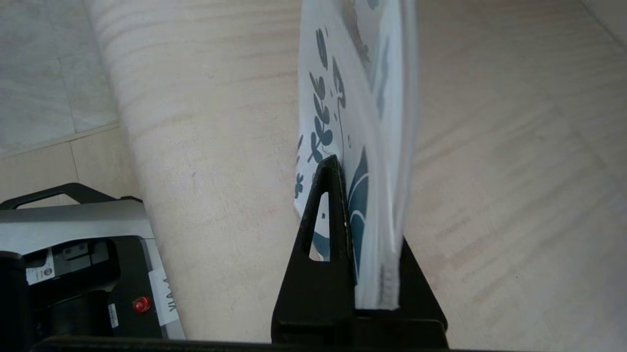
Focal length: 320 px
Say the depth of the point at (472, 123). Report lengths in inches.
Roughly 7.6 inches.
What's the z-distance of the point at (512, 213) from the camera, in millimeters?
170 millimeters or so.
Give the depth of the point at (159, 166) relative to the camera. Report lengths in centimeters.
About 15.6 centimeters from the camera.
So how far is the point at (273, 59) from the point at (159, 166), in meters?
Somewhere around 0.090 meters.
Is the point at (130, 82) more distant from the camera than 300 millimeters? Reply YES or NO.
NO
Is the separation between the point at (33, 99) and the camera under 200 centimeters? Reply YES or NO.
YES
